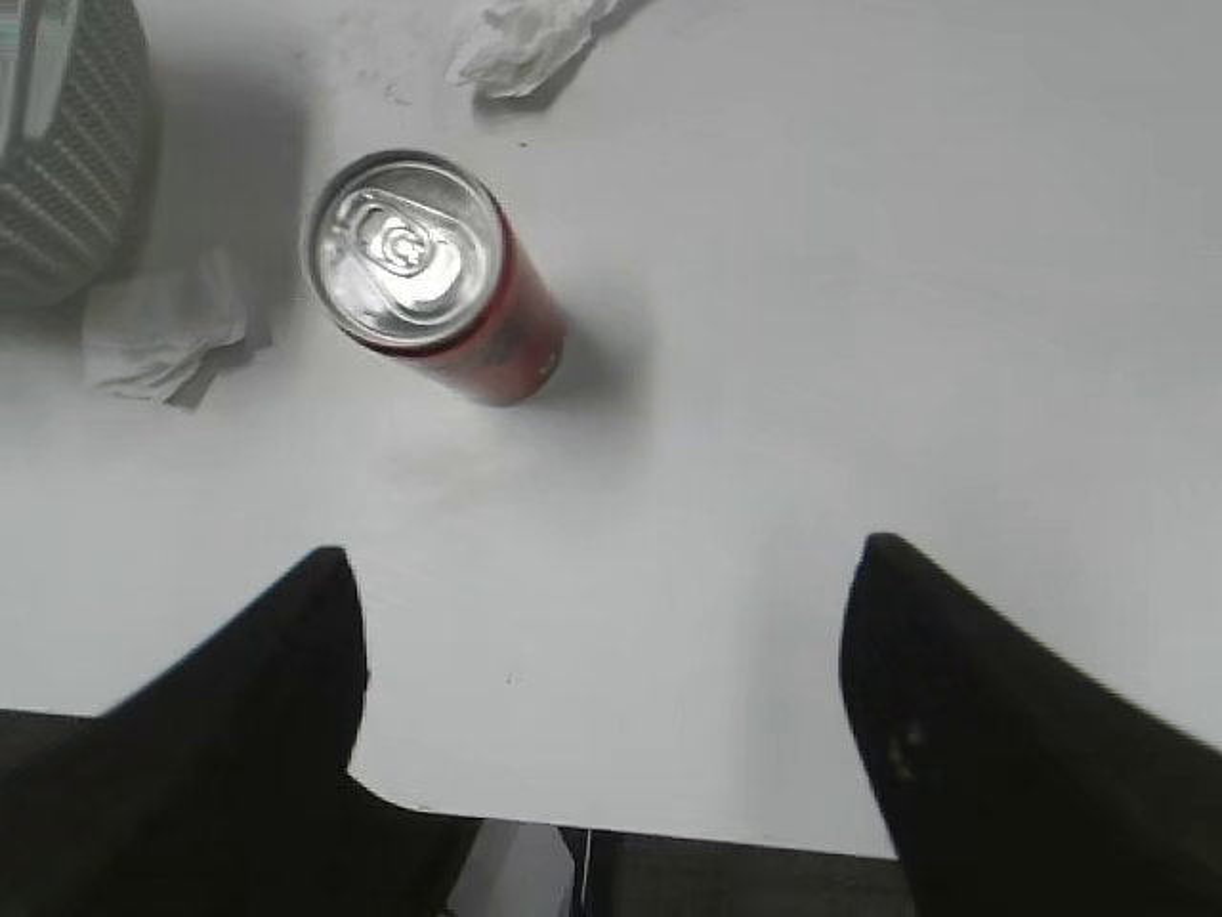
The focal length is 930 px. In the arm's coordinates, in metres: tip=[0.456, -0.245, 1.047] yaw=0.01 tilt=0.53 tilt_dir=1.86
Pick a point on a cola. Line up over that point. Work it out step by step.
Cola: at (436, 277)
Going straight down, the gripper lands at: (695, 536)
Gap right in the picture ~ -0.059 m
Gap up in the picture ~ 0.073 m
Picture right, in the arm's axes = (cos(yaw), sin(yaw)) = (cos(0.01), sin(0.01)) = (1.000, 0.010)
Picture up, in the arm's axes = (-sin(yaw), cos(yaw)) = (-0.010, 1.000)
Move = gap right * picture right + gap up * picture up = -0.059 * (1.000, 0.010) + 0.073 * (-0.010, 1.000) = (-0.060, 0.072) m
New position = tip + move = (0.456, -0.245) + (-0.060, 0.072) = (0.396, -0.173) m
Length of the move = sqrt((-0.060)**2 + 0.072**2) = 0.094 m
Lined up before moving (within 0.02 m)? 0.094 >= 0.02, so no
